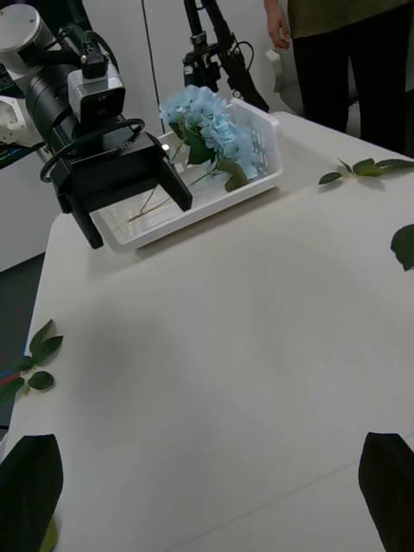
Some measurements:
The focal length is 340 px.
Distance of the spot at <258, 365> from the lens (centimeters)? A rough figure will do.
38 cm
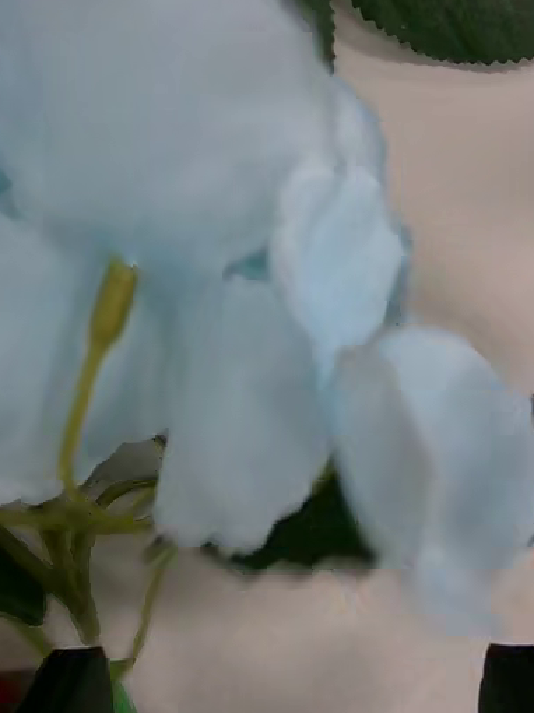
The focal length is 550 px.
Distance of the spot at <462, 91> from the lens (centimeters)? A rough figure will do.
14 cm
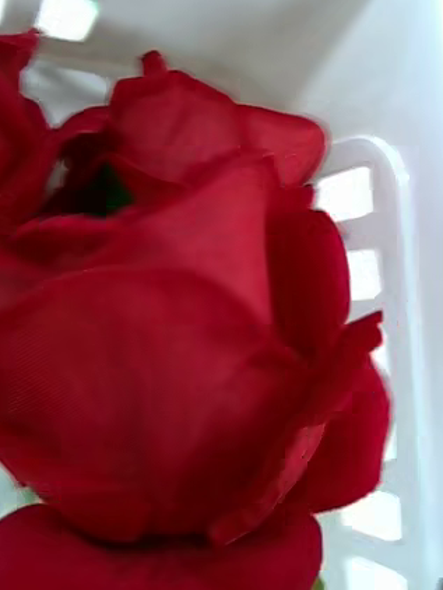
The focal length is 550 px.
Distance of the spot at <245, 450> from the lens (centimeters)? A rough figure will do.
12 cm
